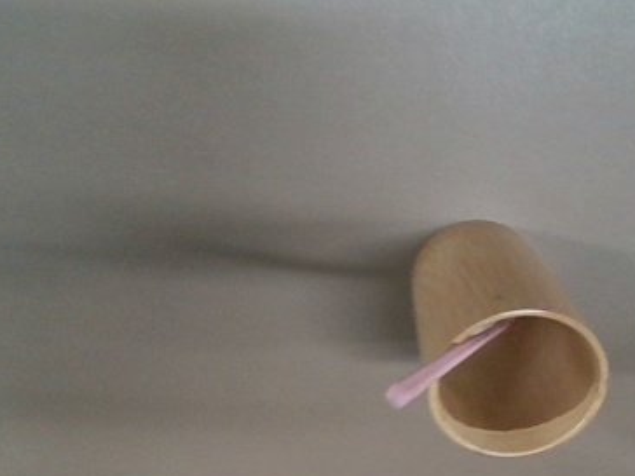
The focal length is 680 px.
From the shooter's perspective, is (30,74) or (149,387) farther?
(149,387)

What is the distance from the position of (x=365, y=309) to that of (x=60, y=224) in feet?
0.607

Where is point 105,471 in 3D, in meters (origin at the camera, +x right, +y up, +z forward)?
(-0.146, -0.163, 0.475)

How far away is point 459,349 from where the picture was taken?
293 mm

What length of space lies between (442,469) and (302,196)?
0.219 meters

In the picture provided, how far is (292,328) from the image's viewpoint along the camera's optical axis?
1.405 feet

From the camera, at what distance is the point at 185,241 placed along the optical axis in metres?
0.413

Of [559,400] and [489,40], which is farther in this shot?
[489,40]

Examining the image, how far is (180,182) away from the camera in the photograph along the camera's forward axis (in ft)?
1.315

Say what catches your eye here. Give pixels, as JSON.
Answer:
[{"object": "brown cup", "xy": [512, 344]}]

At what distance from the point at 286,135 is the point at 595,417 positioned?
279 mm

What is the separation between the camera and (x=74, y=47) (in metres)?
0.381

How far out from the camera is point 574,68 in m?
0.363

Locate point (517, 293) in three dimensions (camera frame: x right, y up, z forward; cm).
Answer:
(9.0, -2.5, 29.5)

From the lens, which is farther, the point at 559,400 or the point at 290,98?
the point at 290,98

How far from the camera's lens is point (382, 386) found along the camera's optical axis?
1.438 feet

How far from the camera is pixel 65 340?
1.447ft

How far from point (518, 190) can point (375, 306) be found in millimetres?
112
